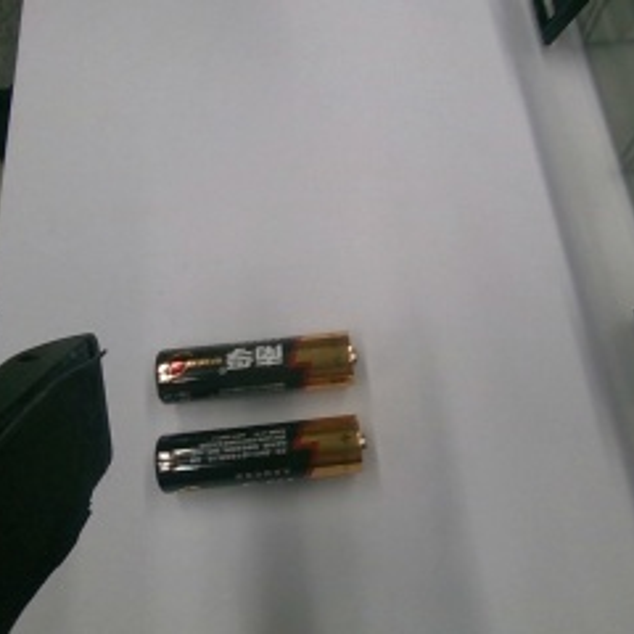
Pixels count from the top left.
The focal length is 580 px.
Please tell me how long the battery seen at (299, 450) is.
A) 2 centimeters
B) 5 centimeters
C) 1 centimeter
Answer: B) 5 centimeters
Along the viewing direction, how far away is the battery seen at (299, 450)?
A) 8 centimeters
B) 13 centimeters
Answer: B) 13 centimeters
